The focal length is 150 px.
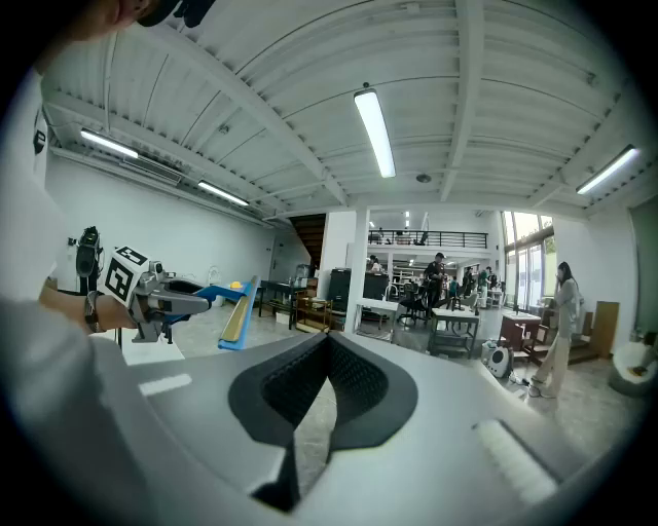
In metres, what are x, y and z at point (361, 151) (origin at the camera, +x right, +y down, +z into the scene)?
(0.439, -1.483, 1.891)

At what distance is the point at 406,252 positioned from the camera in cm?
748.5

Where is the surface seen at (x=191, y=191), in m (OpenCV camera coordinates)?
(-3.621, -1.765, 3.121)

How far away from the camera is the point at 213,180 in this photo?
279.7 cm

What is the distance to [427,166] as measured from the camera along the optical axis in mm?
1906

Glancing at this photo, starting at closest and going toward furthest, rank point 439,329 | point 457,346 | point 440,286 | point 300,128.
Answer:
point 300,128, point 457,346, point 439,329, point 440,286

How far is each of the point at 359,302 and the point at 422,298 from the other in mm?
1520

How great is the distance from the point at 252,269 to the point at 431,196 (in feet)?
17.964

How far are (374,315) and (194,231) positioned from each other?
4970 millimetres

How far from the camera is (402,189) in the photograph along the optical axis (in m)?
2.666

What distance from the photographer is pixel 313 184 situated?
2481mm

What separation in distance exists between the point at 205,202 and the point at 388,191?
452.2cm

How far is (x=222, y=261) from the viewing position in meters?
4.123

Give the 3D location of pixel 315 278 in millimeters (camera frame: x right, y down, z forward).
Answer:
(-396, 555, 4226)

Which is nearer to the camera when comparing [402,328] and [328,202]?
[402,328]

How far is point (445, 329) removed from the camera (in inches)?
97.98

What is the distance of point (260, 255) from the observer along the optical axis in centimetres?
534.1

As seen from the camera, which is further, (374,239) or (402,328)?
(374,239)

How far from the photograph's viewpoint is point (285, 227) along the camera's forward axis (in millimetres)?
5527

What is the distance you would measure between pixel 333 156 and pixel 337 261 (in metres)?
2.610

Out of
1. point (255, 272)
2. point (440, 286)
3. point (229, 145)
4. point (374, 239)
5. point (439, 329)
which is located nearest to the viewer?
point (229, 145)

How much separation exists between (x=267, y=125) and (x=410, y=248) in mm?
7749
